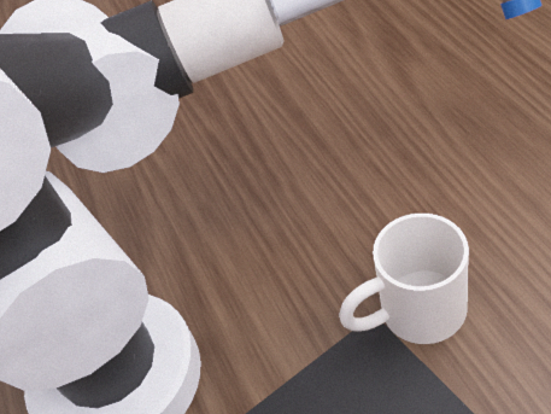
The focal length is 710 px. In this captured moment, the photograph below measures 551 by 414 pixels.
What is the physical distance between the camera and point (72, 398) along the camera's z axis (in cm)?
52.3

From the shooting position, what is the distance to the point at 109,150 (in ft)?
1.76

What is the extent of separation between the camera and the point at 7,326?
40.5 centimetres

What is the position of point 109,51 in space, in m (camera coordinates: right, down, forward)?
(-0.111, -0.105, 0.496)

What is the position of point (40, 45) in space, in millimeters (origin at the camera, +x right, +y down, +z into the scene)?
(-140, -97, 445)

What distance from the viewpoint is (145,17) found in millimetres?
521

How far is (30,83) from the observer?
16.05 inches

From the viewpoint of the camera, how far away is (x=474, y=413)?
502mm

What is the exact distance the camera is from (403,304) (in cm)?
51.0

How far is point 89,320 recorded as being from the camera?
1.445ft

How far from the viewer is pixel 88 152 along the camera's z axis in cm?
52.7
